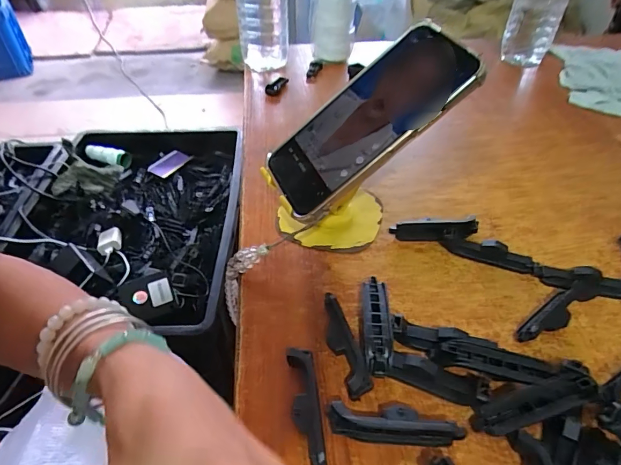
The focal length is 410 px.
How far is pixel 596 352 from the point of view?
0.926 feet

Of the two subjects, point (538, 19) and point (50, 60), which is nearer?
point (538, 19)

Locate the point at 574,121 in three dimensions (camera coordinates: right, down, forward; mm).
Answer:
(327, -137, 511)

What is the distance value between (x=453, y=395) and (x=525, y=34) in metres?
0.58

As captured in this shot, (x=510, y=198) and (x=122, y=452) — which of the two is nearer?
(x=122, y=452)

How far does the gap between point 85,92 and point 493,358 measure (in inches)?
86.58

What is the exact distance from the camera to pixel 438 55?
284 mm

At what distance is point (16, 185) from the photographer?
37.07 inches

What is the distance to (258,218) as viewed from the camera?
1.247ft

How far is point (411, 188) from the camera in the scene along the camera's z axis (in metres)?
0.41

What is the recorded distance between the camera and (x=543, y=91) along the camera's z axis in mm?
578

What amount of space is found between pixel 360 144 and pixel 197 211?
654 mm

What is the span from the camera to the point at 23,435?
0.34 meters

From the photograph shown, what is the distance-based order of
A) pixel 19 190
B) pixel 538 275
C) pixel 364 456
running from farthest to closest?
pixel 19 190 → pixel 538 275 → pixel 364 456

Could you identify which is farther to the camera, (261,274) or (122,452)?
(261,274)

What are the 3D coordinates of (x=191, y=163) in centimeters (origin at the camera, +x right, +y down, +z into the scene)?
(-29.4, -17.0, 101.6)

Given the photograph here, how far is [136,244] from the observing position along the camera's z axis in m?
0.83

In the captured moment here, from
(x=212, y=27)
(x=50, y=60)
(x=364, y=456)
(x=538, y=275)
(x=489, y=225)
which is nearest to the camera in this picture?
(x=364, y=456)

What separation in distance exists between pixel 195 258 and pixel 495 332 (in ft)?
1.99

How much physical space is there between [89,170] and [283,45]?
1.826 ft

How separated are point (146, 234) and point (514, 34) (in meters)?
0.75

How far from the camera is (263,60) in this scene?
61.5cm

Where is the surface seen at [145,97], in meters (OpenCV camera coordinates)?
(-0.726, -0.594, 1.815)
